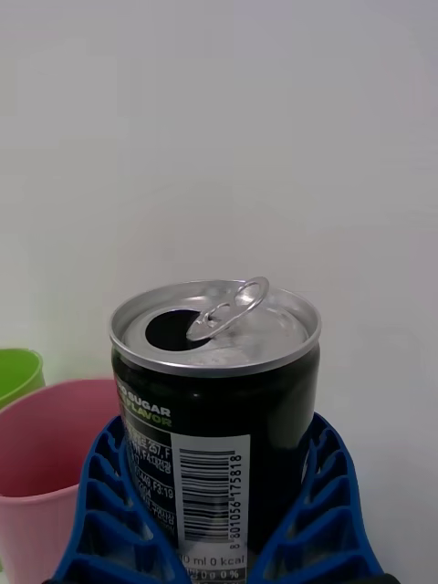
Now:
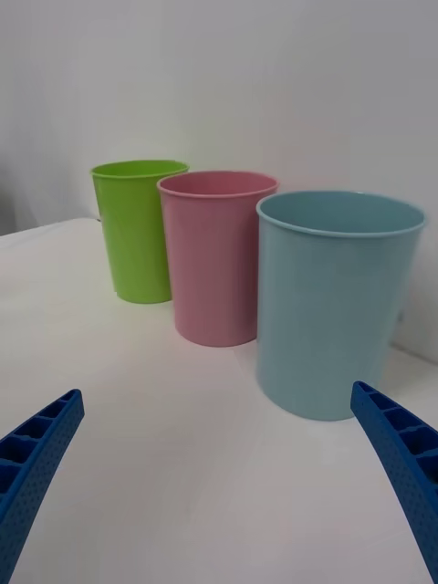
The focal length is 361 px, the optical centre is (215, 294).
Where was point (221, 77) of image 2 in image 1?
[68, 248]
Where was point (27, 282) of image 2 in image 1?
out of view
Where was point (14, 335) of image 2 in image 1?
out of view
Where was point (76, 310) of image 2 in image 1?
out of view
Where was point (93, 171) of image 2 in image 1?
out of view
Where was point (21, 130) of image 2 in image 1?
out of view
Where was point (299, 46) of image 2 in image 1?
[154, 224]
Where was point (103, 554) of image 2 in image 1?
out of view
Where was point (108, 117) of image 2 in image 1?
out of view
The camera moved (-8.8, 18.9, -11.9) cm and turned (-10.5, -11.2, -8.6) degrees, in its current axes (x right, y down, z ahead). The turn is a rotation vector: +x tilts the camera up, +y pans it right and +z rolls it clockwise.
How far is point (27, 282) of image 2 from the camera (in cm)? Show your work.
Same point in image 1: out of view, so can't triangulate
Estimated depth ~ 72.8 cm
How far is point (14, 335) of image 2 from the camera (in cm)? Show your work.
Same point in image 1: out of view, so can't triangulate
Estimated depth ~ 56.2 cm
